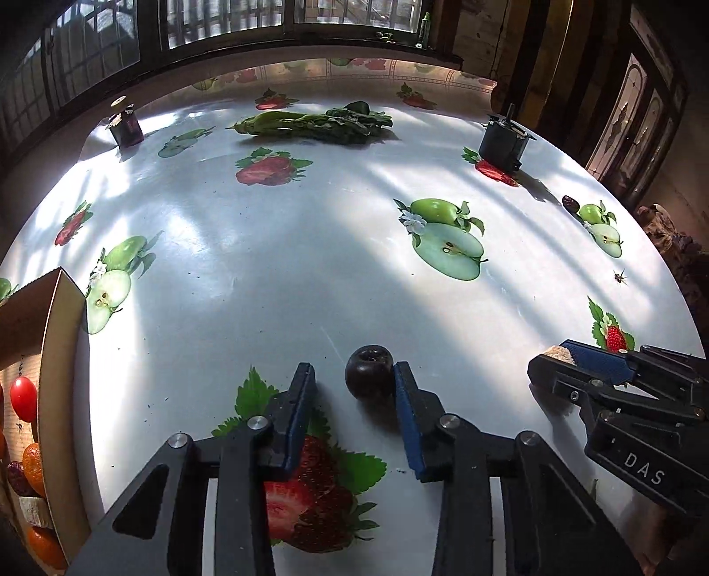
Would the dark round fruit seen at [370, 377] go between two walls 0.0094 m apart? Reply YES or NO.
NO.

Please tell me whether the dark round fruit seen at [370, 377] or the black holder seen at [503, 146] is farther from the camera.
The black holder.

